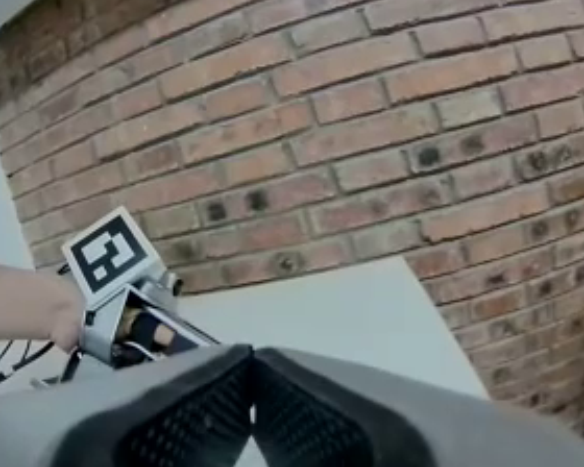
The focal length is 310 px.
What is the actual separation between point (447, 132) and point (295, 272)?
35.1 cm

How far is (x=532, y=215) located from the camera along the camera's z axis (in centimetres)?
51.1

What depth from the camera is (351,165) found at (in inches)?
20.08

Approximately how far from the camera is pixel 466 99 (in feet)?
1.528

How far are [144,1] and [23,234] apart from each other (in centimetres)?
61.5

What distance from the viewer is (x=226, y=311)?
51.7cm

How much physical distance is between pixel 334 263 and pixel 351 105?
0.885ft

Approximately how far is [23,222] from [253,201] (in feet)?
1.901

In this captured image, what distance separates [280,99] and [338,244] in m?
0.267

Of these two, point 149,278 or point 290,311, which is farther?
point 290,311

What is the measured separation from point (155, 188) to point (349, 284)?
15.10 inches

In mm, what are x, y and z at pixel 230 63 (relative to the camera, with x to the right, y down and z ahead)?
(-99, -287, 476)

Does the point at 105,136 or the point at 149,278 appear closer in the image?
the point at 149,278

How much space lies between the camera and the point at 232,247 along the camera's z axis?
566 mm

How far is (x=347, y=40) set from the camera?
45.5 centimetres

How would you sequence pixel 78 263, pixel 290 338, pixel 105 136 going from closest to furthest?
1. pixel 78 263
2. pixel 290 338
3. pixel 105 136

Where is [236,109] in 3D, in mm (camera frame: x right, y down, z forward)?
(-90, -209, 497)

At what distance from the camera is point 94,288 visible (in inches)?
8.38

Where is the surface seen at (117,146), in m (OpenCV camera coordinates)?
(-0.333, -0.162, 0.531)

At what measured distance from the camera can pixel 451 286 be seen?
1.824 ft

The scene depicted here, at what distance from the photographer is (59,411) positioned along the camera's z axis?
0.052m

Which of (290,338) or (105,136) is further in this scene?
(105,136)

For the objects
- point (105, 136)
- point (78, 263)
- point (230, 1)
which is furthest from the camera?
point (105, 136)
